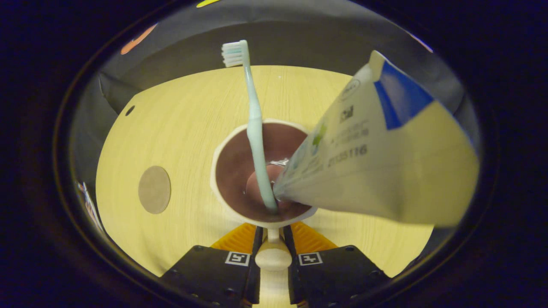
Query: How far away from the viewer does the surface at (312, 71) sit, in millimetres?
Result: 294 mm
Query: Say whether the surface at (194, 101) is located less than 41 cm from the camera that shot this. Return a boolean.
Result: true
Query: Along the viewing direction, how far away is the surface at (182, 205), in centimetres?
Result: 15.2 cm
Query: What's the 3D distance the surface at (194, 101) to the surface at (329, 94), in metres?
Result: 0.296 m
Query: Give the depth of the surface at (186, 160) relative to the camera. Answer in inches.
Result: 7.1 in
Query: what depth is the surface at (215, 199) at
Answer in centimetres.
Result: 15.9 cm
